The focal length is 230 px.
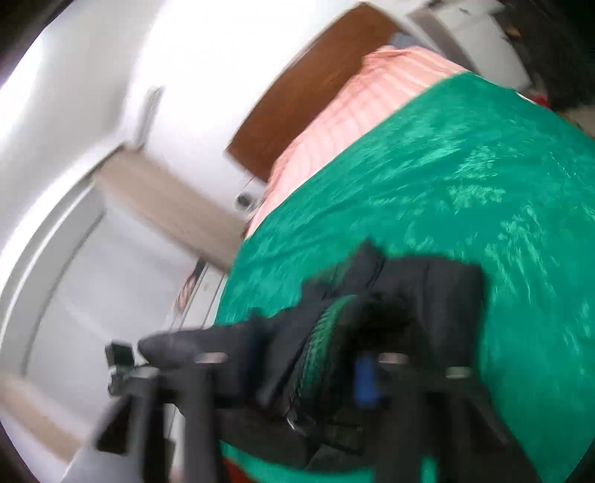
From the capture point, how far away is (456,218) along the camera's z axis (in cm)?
37.1

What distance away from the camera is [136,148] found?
83.87 inches

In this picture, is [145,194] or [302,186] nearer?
[302,186]

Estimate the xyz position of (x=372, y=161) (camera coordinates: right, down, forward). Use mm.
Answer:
(280, -360, 812)

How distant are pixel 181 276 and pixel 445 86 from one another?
3343 mm

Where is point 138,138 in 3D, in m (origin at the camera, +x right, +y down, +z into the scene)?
(-1.956, -1.404, 2.016)

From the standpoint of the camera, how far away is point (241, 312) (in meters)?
1.02

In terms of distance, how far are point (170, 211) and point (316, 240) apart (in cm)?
217.6

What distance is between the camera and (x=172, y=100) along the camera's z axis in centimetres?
183.1

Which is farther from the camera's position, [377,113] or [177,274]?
[177,274]

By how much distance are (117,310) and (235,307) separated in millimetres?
2292

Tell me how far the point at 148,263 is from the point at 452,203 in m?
3.32

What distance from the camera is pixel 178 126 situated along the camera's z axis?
6.846 feet

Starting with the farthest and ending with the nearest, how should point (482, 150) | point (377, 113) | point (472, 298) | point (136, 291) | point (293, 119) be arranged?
point (136, 291)
point (293, 119)
point (377, 113)
point (482, 150)
point (472, 298)

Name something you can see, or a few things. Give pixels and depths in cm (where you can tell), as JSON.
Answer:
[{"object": "bedspread", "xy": [464, 167], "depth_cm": 39.7}, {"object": "jacket", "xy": [409, 297]}]

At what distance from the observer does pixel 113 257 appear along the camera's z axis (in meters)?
2.36

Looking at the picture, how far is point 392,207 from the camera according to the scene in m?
0.57

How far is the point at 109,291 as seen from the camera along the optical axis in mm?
2176
